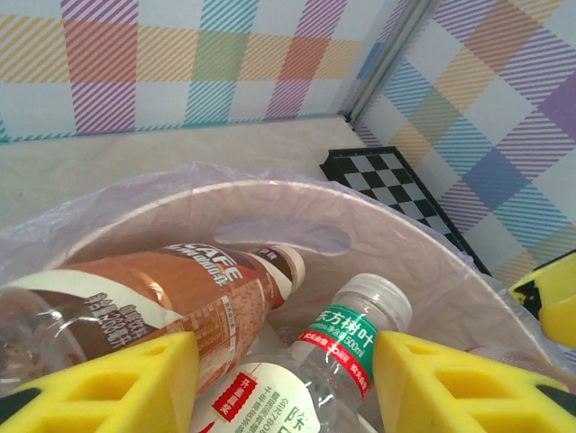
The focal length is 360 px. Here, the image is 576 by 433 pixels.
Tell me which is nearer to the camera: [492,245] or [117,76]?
[117,76]

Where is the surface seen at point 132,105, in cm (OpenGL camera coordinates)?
(-24.8, 17.6, -55.9)

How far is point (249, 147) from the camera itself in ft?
2.139

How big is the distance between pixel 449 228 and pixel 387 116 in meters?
0.310

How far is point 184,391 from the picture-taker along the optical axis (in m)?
0.081

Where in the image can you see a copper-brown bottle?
[170, 289]

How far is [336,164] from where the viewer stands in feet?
2.128

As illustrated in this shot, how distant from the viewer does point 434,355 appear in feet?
0.247

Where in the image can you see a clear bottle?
[346,336]

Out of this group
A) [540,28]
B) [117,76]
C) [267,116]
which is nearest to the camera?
[117,76]

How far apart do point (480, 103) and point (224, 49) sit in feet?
1.547

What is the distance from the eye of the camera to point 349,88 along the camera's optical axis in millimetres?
813

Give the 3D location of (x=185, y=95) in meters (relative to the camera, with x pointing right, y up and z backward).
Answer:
(-0.173, 0.205, -0.593)

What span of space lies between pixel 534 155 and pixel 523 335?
21.86 inches

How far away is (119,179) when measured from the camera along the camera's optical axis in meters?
0.508

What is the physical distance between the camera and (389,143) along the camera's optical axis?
2.729 feet

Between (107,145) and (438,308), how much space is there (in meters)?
0.521

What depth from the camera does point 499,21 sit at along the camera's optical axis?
60.3 centimetres

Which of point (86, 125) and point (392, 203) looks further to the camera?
point (392, 203)
